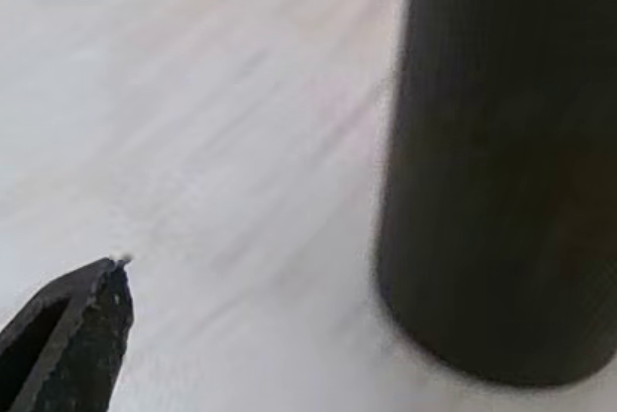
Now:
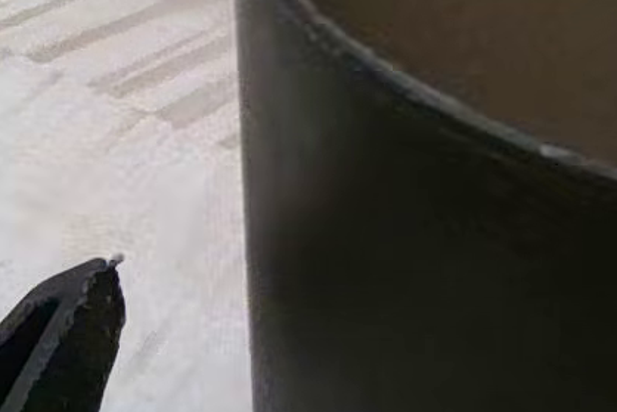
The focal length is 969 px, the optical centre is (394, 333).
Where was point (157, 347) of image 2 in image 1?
[257, 70]
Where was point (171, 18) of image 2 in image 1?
out of view
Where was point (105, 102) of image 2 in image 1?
out of view
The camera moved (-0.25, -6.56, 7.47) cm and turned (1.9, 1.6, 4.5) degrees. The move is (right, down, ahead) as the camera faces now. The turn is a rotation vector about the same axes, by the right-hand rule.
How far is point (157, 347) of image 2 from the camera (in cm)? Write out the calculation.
Same point in image 1: (257, 70)
Lens distortion: small
Corrected for the turn = (257, 70) rotated by (-1.9, -1.6, -4.5) degrees = (212, 116)
Parallax in y = 116 - 347 = -231 px
Pixels from centre = 116 - 333 = -217 px
Depth = (focal length · move down - pixels from centre · move ahead) / parallax = (969 · (-6.56) - (-217) · 7.47) / (-231) = (-6356.64 - (-1620.99)) / (-231) = -4735.65 / (-231) = 20.5 cm
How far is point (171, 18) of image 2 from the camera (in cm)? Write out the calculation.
Same point in image 1: out of view, so can't triangulate
Depth ≈ 30.7 cm
